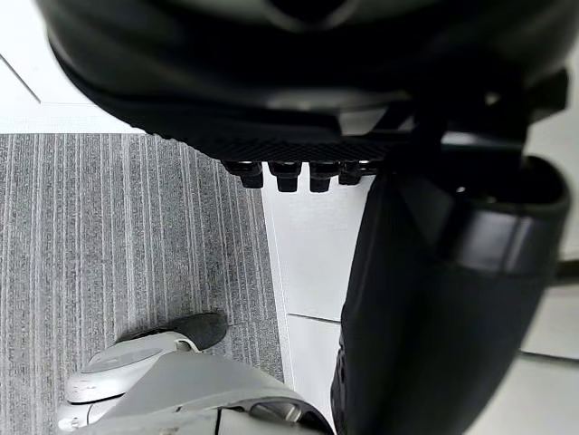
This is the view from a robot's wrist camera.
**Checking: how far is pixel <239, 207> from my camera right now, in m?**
Around 0.63 metres

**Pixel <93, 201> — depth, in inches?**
Around 22 inches

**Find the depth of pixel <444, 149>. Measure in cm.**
Around 5 centimetres

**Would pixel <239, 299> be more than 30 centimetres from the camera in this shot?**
Yep

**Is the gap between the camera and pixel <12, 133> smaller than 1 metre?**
Yep

